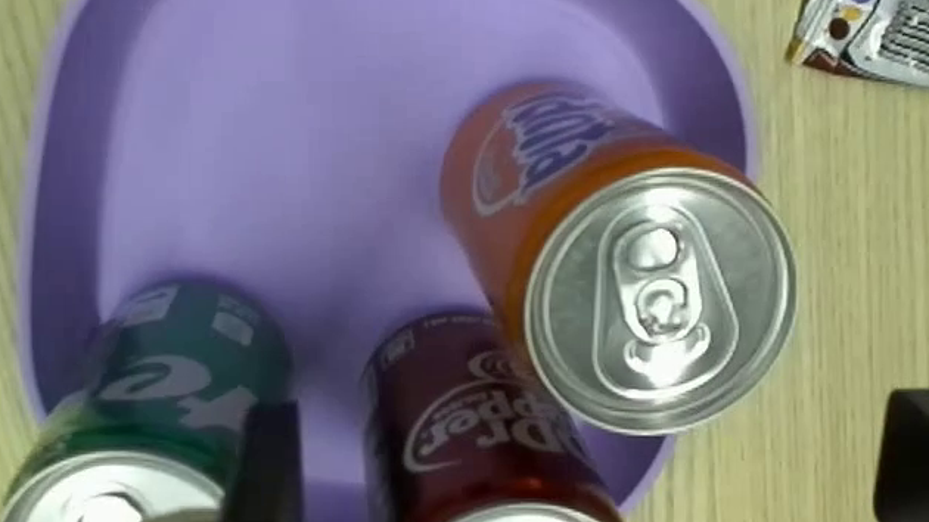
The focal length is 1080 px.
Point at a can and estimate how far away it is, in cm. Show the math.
Pixel: (624, 242)
Endpoints: (511, 339), (715, 158)
Size in the image = √((715 − 511)² + (339 − 158)²) = 273 px
Physical size ≈ 5.0 cm
Depth = focal length × physical size ÷ size in the image = 1080 × 5.0 ÷ 273 = 19.8 cm
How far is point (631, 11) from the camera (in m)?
0.282
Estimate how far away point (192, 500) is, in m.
0.203
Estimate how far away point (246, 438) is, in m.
0.143
